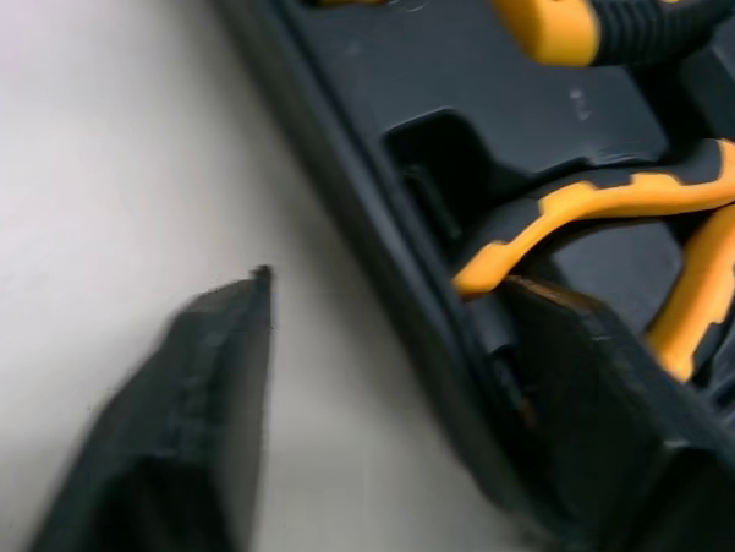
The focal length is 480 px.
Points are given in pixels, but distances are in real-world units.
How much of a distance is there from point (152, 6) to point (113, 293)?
0.07 m

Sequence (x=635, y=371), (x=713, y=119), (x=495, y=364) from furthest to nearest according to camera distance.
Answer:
1. (x=713, y=119)
2. (x=495, y=364)
3. (x=635, y=371)

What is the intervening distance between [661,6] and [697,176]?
0.04m

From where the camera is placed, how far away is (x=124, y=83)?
10.4 cm

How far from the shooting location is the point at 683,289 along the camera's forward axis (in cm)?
11.6

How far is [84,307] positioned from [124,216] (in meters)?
0.02

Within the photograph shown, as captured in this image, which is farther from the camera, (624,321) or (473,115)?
(473,115)

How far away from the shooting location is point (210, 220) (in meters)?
0.10

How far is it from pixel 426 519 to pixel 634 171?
0.300ft

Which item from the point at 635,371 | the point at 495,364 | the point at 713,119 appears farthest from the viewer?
the point at 713,119

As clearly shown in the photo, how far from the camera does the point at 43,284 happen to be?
3.58 inches

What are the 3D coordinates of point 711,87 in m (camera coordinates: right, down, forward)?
(0.095, -0.052, 0.132)

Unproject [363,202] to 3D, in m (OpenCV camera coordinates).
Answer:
(-0.001, -0.014, 0.093)

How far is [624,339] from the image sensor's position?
6.8cm

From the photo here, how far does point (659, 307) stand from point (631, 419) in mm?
65

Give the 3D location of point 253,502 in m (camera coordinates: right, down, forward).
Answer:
(-0.018, 0.035, 0.075)

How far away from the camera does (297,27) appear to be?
0.10 m

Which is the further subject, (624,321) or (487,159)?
(487,159)

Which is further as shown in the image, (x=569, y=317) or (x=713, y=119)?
(x=713, y=119)

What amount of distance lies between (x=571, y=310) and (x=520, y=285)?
0.02 meters

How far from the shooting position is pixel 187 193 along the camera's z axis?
102 millimetres

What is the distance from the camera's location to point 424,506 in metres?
0.10

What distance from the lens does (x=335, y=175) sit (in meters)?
0.10
